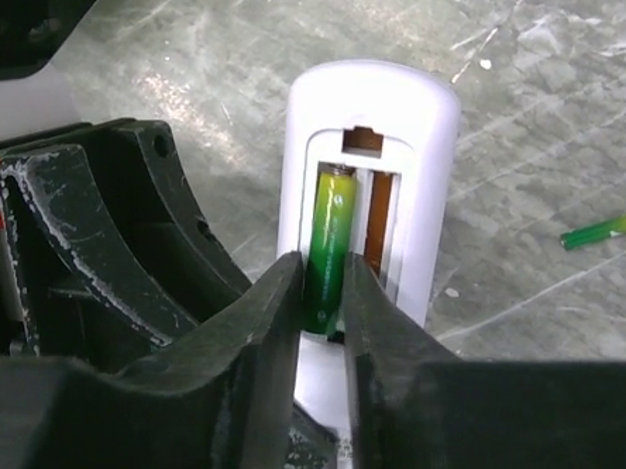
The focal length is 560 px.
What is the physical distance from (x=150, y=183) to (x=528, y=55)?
24.1cm

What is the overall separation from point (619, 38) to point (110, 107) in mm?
330

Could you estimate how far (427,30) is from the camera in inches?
12.98

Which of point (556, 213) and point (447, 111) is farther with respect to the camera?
point (556, 213)

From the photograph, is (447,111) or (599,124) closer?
(447,111)

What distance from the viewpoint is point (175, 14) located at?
1.200ft

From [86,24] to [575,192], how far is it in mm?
342

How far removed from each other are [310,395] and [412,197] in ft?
0.209

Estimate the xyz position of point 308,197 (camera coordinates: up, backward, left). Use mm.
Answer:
(10, -148, 1)

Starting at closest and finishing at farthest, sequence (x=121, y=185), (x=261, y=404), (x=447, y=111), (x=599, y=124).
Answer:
(x=261, y=404)
(x=447, y=111)
(x=121, y=185)
(x=599, y=124)

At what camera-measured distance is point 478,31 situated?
323 millimetres

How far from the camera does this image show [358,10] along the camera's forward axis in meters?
0.338

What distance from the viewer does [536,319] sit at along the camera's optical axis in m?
0.339

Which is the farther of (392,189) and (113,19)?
(113,19)

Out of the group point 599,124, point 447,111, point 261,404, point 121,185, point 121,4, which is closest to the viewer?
point 261,404

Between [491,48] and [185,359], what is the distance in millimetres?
303

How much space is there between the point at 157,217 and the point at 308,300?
0.070 meters

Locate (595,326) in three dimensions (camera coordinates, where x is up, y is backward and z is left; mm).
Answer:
(-56, -331, -172)

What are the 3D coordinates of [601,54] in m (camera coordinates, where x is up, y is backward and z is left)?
(0.106, -0.309, -0.169)

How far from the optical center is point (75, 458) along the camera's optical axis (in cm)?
3.6

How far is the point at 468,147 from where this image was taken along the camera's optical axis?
0.334m

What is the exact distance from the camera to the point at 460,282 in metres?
0.346

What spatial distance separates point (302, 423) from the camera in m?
0.160
